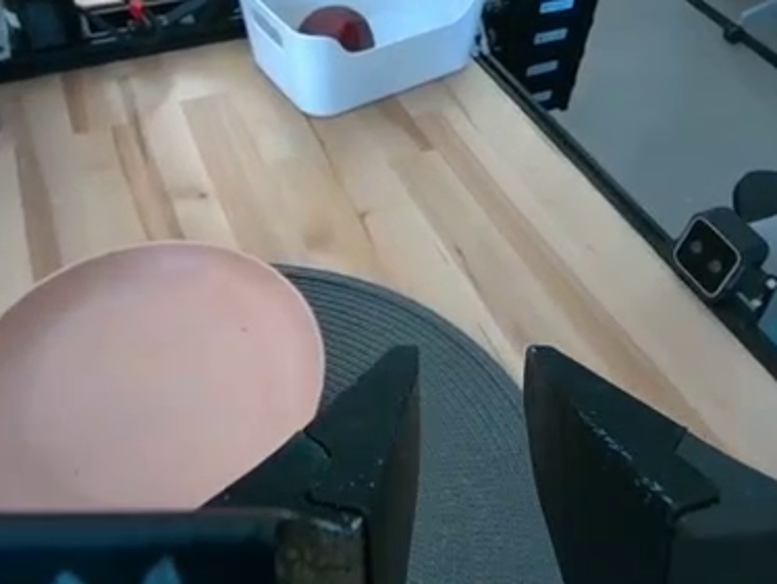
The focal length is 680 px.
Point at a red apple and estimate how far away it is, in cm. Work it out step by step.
Location: (335, 21)
Opposite edges: (309, 13), (373, 39)
Apparent size = √((373 − 309)² + (39 − 13)²) = 69 px
True size ≈ 5.8 cm
Depth = focal length × true size / apparent size = 680 × 5.8 / 69 = 57.2 cm
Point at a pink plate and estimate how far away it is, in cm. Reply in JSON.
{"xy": [142, 377], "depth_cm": 38.9}
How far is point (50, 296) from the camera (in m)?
0.406
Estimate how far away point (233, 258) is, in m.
0.431
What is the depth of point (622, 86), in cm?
223.1
